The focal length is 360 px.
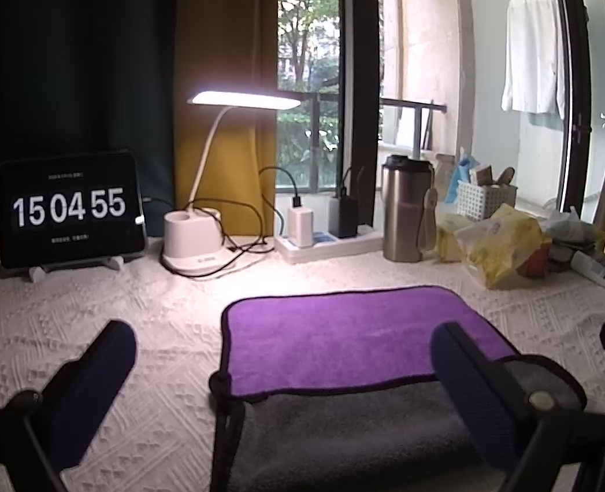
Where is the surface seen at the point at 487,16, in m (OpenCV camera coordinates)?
(1.336, -1.571, 1.849)

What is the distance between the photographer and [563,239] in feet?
1.653

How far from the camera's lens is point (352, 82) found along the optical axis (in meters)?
0.681

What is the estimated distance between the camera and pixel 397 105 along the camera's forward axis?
2.295 metres

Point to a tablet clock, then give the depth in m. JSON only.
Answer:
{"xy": [70, 210], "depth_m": 0.468}

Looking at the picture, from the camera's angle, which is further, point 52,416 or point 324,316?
point 324,316

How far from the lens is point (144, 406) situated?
24.8cm

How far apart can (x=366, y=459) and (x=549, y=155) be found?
7.469 ft

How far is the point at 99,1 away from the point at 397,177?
57.8 centimetres

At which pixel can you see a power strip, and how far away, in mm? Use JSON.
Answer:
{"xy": [329, 245], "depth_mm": 578}

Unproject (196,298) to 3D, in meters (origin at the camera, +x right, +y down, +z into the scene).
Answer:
(-0.133, 0.067, 0.431)

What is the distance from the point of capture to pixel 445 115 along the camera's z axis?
2.300 meters

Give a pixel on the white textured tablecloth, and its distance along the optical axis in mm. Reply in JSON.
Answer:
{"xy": [52, 314], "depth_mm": 345}

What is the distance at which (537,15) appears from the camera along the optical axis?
52.22 inches

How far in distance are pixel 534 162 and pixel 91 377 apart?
2.605 metres

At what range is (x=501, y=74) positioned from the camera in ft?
6.299

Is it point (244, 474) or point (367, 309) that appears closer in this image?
point (244, 474)

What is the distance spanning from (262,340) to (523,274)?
0.429m

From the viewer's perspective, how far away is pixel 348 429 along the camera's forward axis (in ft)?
0.769

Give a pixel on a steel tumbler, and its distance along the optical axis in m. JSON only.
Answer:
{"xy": [407, 210], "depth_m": 0.538}

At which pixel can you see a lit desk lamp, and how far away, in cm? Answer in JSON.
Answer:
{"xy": [196, 233], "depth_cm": 53.0}

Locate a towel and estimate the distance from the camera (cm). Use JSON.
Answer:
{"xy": [341, 343], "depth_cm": 34.9}

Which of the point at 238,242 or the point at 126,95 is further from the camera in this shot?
the point at 238,242
